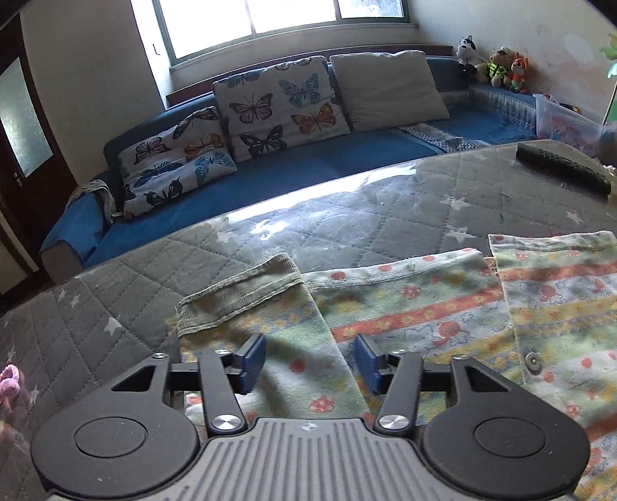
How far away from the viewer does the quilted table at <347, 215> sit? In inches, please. Roughly 10.9 inches.
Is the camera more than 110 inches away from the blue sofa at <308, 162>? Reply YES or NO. NO.
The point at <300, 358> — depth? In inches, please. It's about 6.5 inches away.
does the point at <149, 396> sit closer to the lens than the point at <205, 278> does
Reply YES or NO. YES.
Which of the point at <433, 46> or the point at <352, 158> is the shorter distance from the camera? The point at <352, 158> is the nearer one.
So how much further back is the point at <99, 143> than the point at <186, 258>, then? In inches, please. Estimated 40.1 inches.
